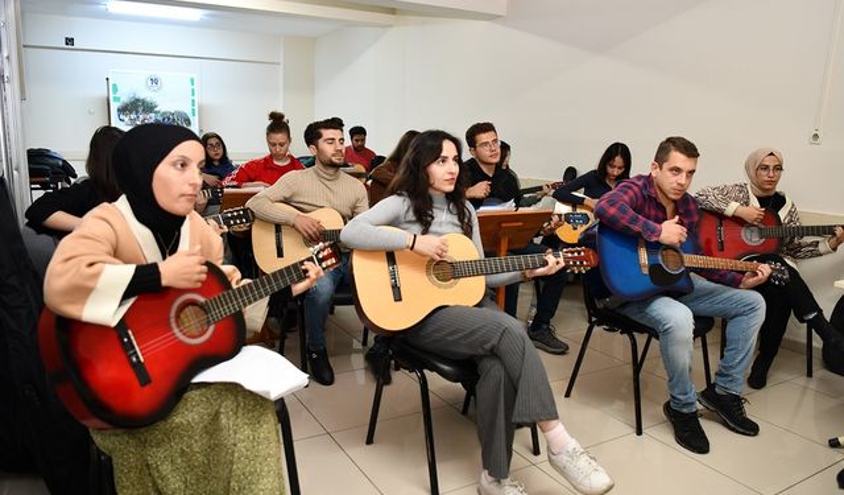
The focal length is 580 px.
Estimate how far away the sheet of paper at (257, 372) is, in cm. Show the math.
Edges: (192, 382), (308, 381)
Physical size ≈ 28.6 cm
Size in pixels = √((308 − 192)² + (382 − 381)²) = 116 px
Depth = focal length × physical size / size in pixels = 580 × 28.6 / 116 = 143.0 cm
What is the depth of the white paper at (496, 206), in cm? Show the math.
Edges: (478, 208), (516, 207)
Physical size ≈ 21.7 cm
Size in pixels = √((516 − 478)² + (208 − 207)²) = 38 px
Depth = focal length × physical size / size in pixels = 580 × 21.7 / 38 = 331.2 cm
